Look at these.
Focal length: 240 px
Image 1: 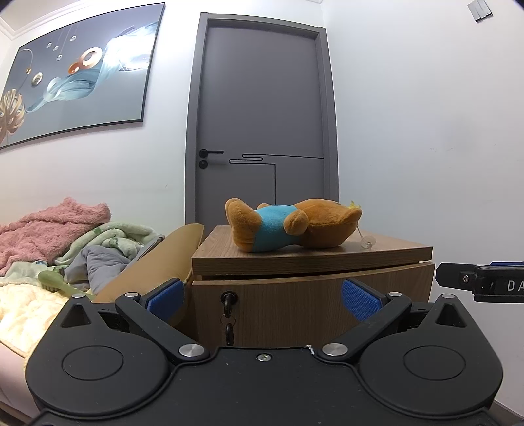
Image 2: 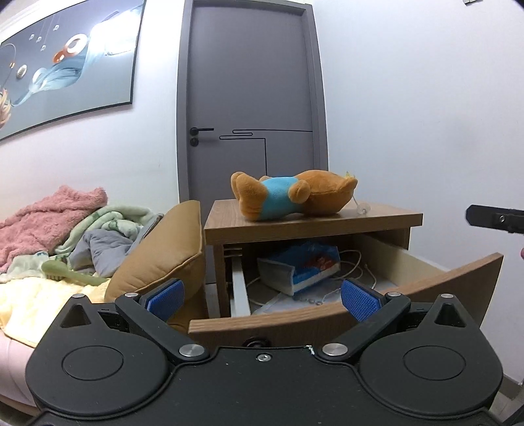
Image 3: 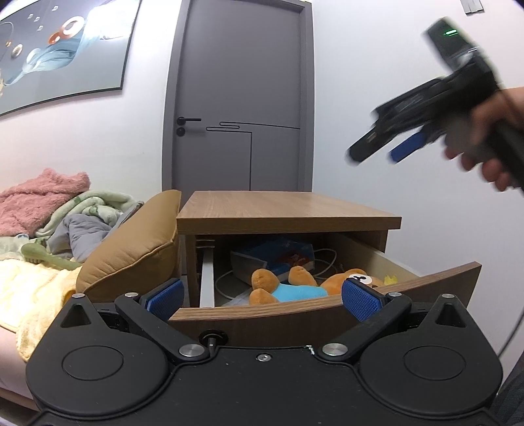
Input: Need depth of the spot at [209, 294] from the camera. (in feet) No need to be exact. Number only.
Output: 1
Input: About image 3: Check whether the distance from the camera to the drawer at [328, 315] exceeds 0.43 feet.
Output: yes
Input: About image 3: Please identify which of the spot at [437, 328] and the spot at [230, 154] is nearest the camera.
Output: spot at [437, 328]
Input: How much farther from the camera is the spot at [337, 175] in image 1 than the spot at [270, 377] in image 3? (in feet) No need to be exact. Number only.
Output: 5
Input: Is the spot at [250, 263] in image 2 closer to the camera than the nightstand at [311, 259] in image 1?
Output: no
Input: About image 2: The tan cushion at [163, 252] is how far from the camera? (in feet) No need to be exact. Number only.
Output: 1
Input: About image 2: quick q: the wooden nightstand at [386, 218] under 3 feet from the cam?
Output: yes
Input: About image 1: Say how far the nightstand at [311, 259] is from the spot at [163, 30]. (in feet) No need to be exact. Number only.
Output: 6
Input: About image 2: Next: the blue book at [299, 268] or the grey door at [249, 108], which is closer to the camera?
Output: blue book
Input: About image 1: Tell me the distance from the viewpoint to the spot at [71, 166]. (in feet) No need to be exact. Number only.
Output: 4
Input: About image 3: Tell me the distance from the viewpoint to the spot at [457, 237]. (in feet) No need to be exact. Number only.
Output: 2
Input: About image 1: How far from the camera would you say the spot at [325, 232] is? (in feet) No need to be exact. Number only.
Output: 1
